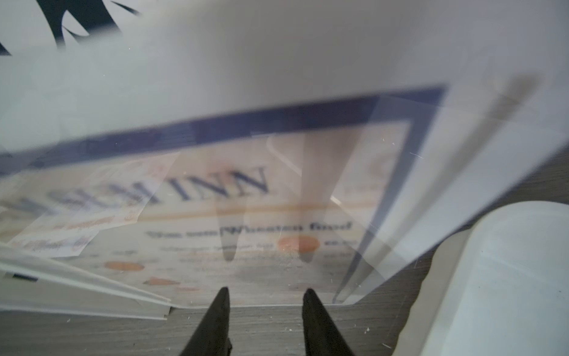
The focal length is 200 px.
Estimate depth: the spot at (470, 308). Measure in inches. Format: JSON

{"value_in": 6.9}

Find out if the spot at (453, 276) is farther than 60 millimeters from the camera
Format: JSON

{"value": true}

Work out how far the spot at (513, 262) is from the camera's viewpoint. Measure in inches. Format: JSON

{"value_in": 7.0}

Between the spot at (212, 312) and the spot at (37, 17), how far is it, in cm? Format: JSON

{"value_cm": 49.8}

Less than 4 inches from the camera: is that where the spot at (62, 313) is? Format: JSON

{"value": false}

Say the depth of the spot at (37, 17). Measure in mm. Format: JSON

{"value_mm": 292}

